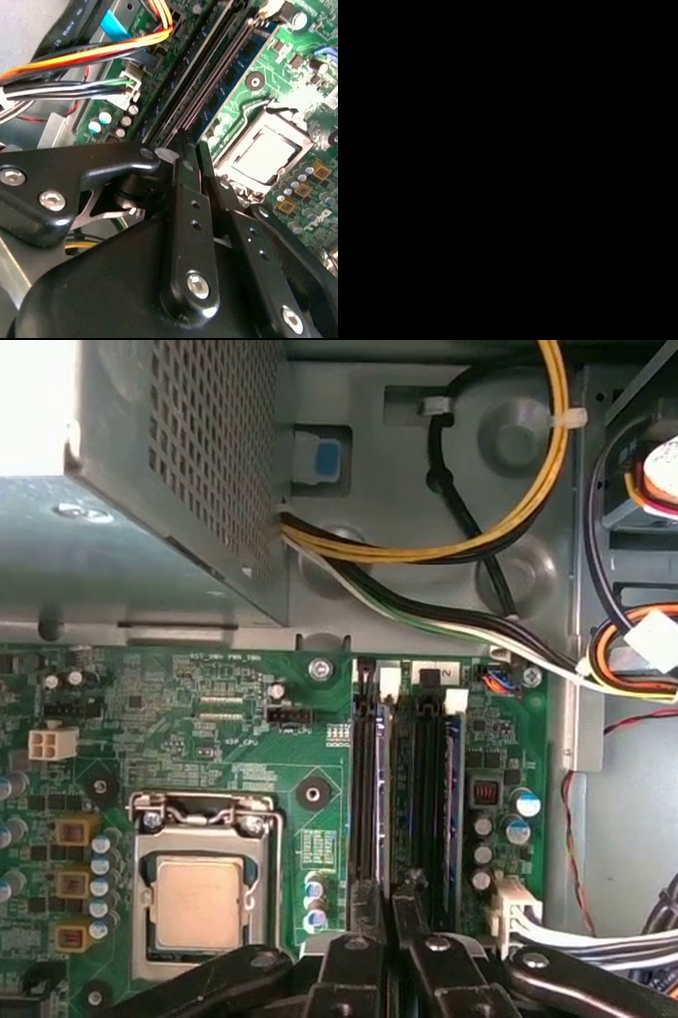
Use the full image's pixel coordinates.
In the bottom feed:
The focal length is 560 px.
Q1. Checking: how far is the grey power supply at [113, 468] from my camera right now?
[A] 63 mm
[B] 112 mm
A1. [A]

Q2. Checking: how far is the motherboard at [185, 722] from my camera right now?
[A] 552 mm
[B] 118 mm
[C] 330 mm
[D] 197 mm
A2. [D]

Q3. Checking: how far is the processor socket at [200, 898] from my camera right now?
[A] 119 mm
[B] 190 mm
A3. [B]

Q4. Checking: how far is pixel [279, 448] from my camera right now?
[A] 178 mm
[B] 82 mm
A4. [A]

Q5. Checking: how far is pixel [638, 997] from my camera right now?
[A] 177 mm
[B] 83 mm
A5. [B]

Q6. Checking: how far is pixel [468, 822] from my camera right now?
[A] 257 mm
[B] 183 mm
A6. [B]

